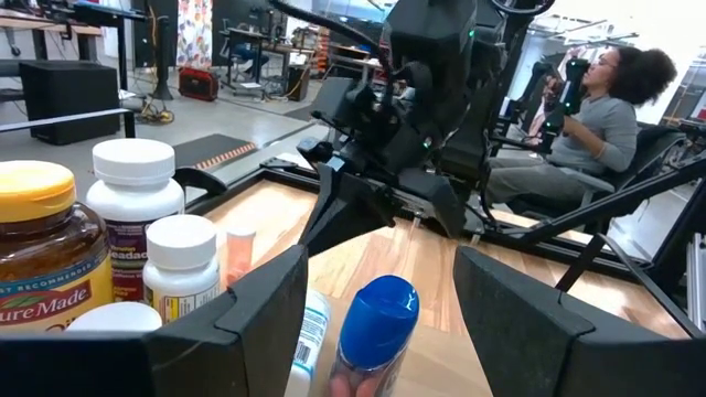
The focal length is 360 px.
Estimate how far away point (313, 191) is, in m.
0.68
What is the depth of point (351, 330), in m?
0.21
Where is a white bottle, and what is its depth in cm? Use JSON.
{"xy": [180, 274], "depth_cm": 23.2}
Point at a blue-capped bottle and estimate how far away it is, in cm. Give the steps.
Pixel: (383, 312)
Opposite edges: (342, 329), (404, 351)
Size in pixels = √((404 - 342)² + (351 - 329)²) = 66 px
Actual size ≈ 3.8 cm
Depth = focal length × actual size / size in pixels = 360 × 3.8 / 66 = 20.7 cm
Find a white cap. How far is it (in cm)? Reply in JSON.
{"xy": [134, 160], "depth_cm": 24.0}
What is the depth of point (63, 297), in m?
0.19
